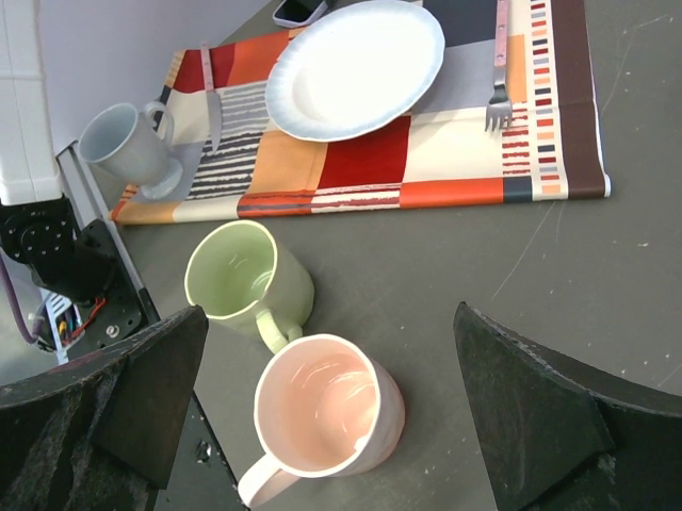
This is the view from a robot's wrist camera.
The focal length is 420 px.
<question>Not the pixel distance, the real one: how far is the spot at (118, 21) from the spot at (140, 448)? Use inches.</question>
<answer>27.2 inches.</answer>
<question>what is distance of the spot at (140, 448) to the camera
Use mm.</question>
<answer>100 millimeters.</answer>
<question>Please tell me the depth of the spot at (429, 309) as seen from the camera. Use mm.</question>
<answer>356 millimeters.</answer>
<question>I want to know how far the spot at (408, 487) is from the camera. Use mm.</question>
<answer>305 millimeters.</answer>
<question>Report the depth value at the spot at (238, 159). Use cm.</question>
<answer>51.3 centimeters.</answer>
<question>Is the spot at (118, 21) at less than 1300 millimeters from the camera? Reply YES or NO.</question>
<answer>YES.</answer>
